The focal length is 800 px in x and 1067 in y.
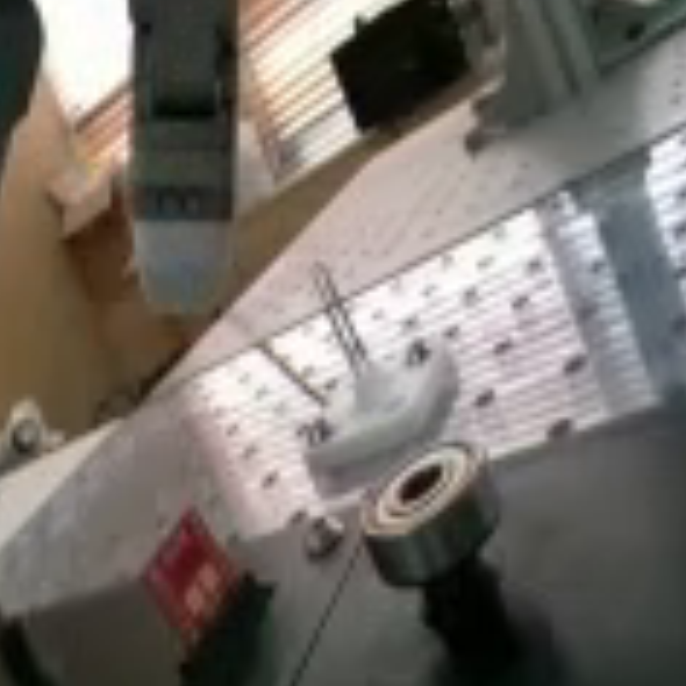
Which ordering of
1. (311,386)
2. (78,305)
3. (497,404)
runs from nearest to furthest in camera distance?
(497,404) → (311,386) → (78,305)

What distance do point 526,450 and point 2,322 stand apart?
324.7 centimetres

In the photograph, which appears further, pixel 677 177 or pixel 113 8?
pixel 113 8

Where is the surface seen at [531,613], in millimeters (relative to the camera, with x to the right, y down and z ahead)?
(30, 32, 131)

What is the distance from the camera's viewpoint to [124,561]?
0.890ft

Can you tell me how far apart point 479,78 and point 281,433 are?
232.7cm

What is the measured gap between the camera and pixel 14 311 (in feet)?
10.37

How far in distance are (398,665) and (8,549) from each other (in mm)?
289

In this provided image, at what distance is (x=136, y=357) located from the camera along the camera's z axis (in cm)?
352.5

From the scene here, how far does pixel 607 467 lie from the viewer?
0.496 feet

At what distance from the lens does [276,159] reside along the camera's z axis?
3.05m

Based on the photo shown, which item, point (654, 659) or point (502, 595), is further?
point (502, 595)

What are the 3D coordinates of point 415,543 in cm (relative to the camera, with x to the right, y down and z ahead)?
(1.2, 2.4, 13.4)

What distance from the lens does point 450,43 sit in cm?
244.1

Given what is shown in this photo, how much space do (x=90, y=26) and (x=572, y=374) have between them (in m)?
3.54

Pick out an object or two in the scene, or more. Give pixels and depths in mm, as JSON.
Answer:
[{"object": "small red board", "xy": [194, 578], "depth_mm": 175}, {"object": "post", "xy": [467, 613], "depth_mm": 140}]

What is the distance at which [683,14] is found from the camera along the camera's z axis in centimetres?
46.4

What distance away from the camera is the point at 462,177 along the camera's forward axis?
474mm
